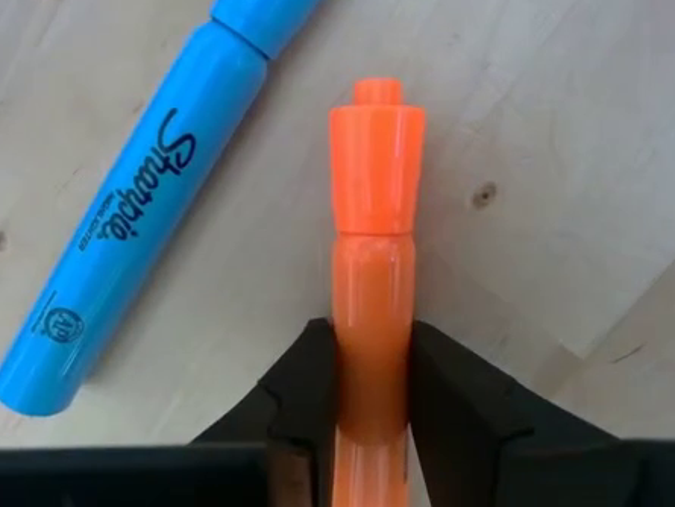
the orange marker at x=375, y=173 depth: 8.1 cm
the blue marker at x=150, y=188 depth: 8.5 cm
the surface at x=399, y=302 depth: 8.4 cm
the surface at x=260, y=310 depth: 9.7 cm
the surface at x=301, y=234 depth: 9.4 cm
the surface at x=467, y=387 depth: 7.4 cm
